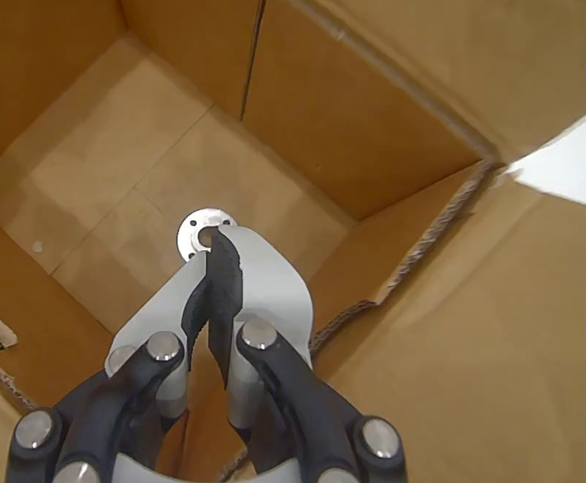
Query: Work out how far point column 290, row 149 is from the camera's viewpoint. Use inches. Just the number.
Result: 12.0
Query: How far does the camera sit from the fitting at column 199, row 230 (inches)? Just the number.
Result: 11.7
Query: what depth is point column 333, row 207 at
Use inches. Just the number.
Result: 13.1
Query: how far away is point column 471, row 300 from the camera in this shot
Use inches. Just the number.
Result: 6.3
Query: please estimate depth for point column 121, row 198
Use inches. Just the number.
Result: 11.6
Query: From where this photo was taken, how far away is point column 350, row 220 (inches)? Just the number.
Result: 13.1
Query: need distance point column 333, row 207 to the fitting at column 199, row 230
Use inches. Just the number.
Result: 4.8
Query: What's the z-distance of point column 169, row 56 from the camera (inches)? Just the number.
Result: 11.9
